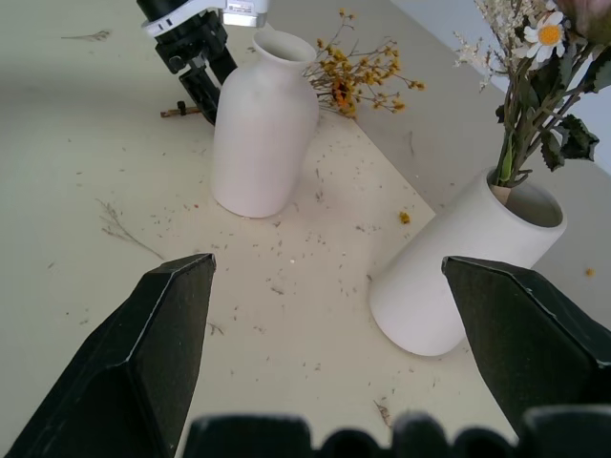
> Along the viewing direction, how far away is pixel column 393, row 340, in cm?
28.8 centimeters
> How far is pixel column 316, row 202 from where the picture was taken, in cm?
37.4 centimeters
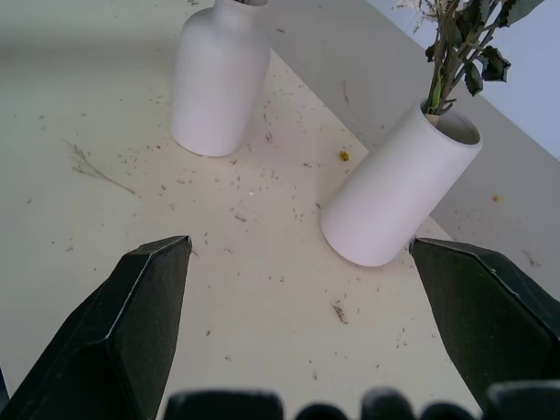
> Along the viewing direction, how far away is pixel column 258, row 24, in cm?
28.1 centimeters
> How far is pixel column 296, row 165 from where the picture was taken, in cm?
39.0 centimeters
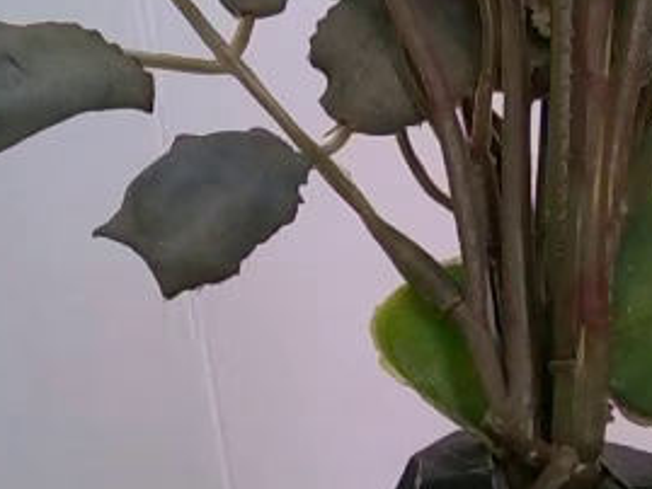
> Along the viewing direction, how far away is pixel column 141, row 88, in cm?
12.6 centimeters
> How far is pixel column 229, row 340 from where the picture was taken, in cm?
67.3 centimeters
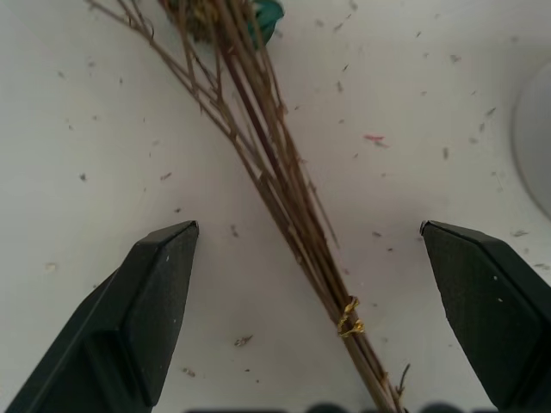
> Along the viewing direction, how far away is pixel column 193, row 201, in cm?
11.2 centimeters
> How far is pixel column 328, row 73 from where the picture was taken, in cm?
12.2 centimeters
